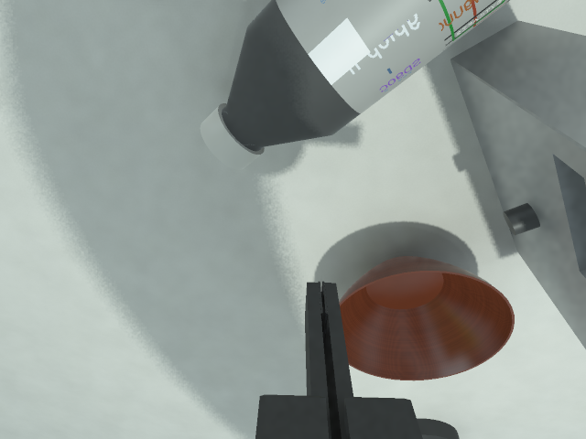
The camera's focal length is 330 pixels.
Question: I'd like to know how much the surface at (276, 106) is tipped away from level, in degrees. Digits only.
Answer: 27

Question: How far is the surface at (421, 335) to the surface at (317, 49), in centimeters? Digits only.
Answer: 23

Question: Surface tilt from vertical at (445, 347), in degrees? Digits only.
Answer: 32

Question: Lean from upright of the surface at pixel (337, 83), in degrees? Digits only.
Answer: 75

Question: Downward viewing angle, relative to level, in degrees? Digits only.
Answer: 54

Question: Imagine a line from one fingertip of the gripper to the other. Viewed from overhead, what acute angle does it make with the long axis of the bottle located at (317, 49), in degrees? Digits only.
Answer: 43

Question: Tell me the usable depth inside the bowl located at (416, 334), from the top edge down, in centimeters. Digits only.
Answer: 4

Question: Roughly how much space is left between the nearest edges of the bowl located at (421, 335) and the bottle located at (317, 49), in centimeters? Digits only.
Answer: 9

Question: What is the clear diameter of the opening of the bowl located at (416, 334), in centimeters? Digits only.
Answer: 11

